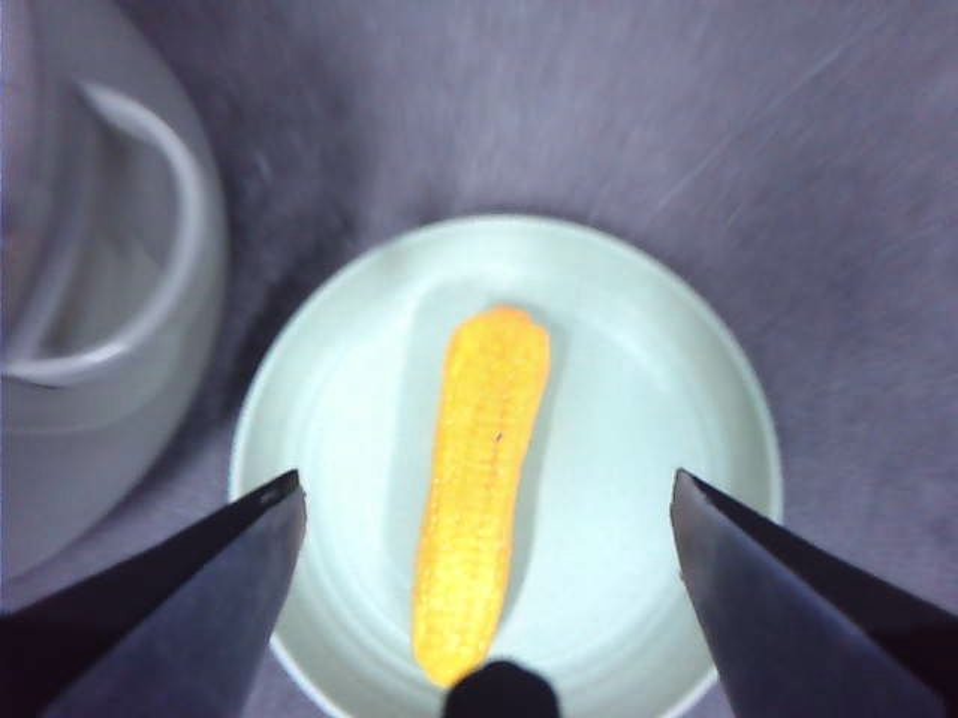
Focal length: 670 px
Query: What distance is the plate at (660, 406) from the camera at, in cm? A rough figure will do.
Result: 28 centimetres.
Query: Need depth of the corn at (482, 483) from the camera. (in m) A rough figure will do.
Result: Its depth is about 0.24 metres.
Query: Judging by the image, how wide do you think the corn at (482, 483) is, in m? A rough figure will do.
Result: 0.03 metres, roughly.
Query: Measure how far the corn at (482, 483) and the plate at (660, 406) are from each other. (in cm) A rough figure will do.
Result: I get 9 centimetres.
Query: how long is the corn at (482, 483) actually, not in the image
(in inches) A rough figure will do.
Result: Probably 5 inches.
